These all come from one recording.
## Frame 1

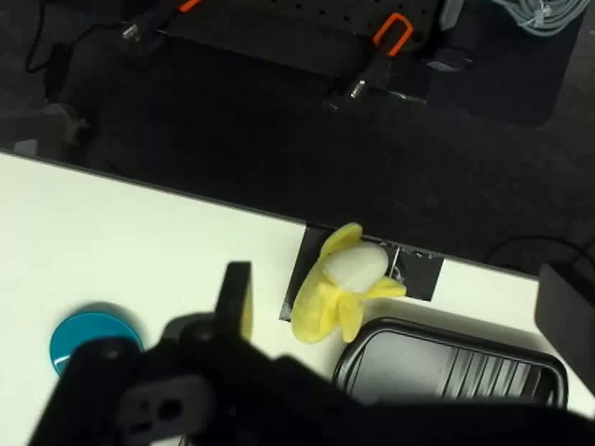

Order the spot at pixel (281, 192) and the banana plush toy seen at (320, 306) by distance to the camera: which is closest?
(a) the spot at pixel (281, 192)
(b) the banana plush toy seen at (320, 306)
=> (b)
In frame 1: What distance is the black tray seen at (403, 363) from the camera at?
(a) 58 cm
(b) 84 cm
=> (a)
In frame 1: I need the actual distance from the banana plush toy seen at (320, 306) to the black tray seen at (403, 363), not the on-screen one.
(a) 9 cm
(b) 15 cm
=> (b)
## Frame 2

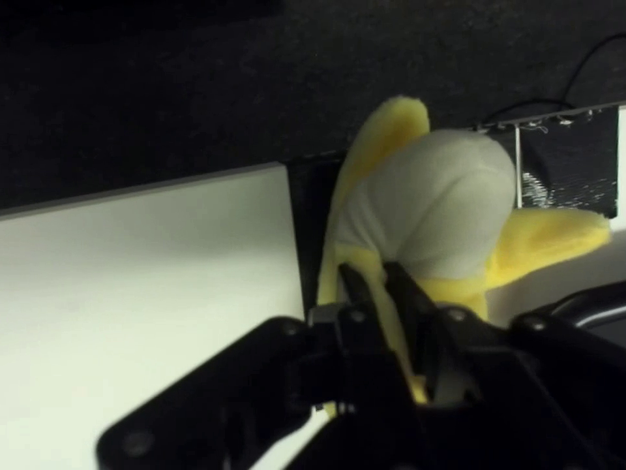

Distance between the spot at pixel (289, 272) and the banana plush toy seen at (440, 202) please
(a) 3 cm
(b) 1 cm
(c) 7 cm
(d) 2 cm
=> (c)
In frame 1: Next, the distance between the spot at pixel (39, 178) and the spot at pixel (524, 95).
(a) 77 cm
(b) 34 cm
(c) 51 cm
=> (c)
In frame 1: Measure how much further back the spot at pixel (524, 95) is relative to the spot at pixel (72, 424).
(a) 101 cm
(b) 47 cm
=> (b)
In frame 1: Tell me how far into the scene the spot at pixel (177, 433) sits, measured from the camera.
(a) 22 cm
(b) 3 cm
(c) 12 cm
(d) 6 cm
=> (c)
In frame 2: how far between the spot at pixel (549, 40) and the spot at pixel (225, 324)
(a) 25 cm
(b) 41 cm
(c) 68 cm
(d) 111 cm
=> (d)
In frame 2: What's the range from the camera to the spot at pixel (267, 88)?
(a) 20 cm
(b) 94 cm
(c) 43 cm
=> (b)
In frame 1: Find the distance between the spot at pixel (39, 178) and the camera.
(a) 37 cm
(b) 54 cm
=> (b)
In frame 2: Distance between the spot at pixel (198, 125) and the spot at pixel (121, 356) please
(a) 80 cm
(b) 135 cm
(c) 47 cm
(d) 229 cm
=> (a)
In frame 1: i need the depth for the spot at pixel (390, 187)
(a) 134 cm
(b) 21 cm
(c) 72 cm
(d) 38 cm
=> (a)
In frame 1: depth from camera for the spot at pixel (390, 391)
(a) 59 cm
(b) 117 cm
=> (a)
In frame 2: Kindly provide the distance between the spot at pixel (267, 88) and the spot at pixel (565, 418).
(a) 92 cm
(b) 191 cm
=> (a)
